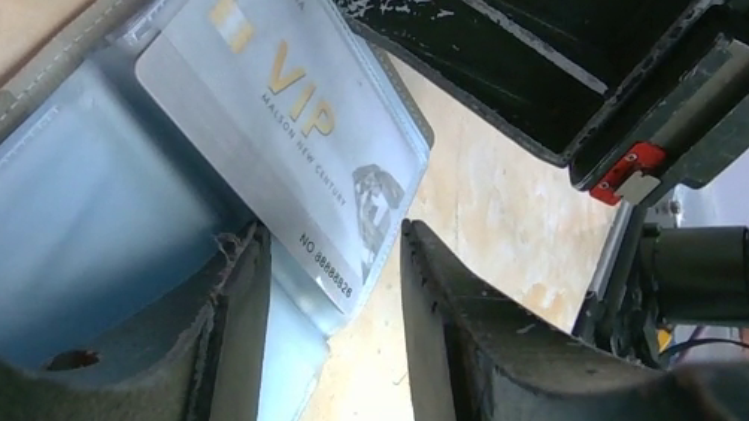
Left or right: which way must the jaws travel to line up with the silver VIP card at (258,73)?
left
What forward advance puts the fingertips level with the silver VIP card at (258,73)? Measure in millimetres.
25 mm
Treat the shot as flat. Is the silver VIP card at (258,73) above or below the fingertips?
above
